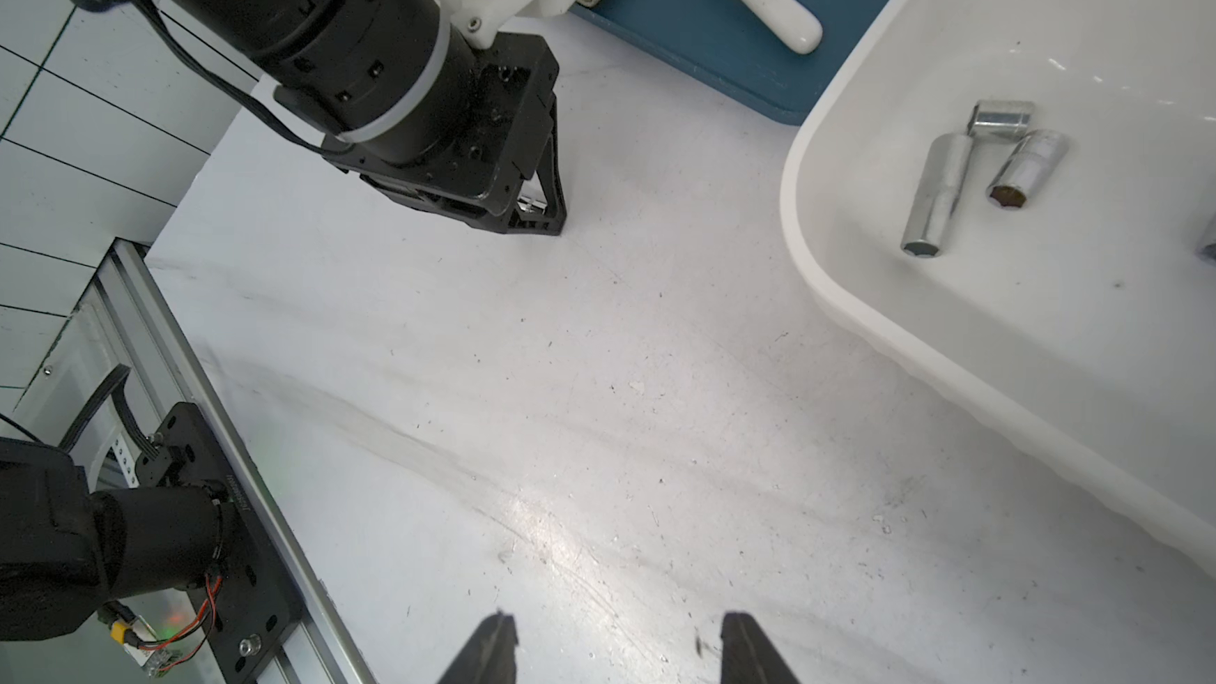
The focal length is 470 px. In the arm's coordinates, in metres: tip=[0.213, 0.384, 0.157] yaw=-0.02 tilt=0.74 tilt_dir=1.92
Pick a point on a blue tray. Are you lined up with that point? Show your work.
Blue tray: pixel (670, 8)
Where the gripper would land if lowered straight down: (716, 551)
Offset right in the picture ≈ -0.016 m
Offset up in the picture ≈ 0.291 m
Picture right, in the arm's axes = (cos(yaw), sin(yaw)) = (cos(-0.02), sin(-0.02)) = (1.000, -0.020)
Picture up, in the arm's axes = (-sin(yaw), cos(yaw)) = (0.020, 1.000)
Move = offset right × picture right + offset up × picture up = -0.016 × (1.000, -0.020) + 0.291 × (0.020, 1.000) = (-0.010, 0.291) m
New position = tip + move = (0.213, 0.384) + (-0.010, 0.291) = (0.203, 0.675) m
Length of the move = √((-0.010)² + 0.291²) = 0.291 m
Lined up (within 0.02 m)? 0.291 ≥ 0.02, so no
